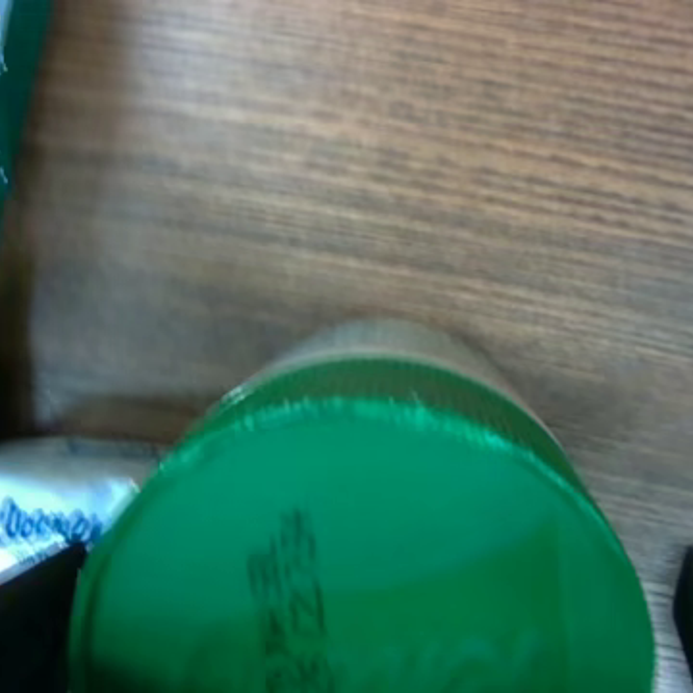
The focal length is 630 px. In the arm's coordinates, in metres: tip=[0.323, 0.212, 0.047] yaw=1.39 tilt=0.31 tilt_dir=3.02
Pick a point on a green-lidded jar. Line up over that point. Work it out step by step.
Green-lidded jar: at (353, 520)
Spot straight below the gripper: (381, 574)
Gap right in the image ≈ -0.003 m
Gap up in the image ≈ 0.020 m
Image right, in the arm's axes = (cos(yaw), sin(yaw)) = (cos(1.39), sin(1.39)) = (0.180, 0.984)
Image up, in the arm's axes = (-sin(yaw), cos(yaw)) = (-0.984, 0.180)
Move = gap right · image right + gap up · image up = -0.003 · (0.180, 0.984) + 0.020 · (-0.984, 0.180) = (-0.020, 0.001) m
Goal = tip + move = (0.323, 0.212) + (-0.020, 0.001) = (0.303, 0.213) m
Distance to move = √((-0.020)² + 0.001²) = 0.02002 m
Lined up before moving (within 0.02 m)? 0.02002 ≥ 0.02, so no
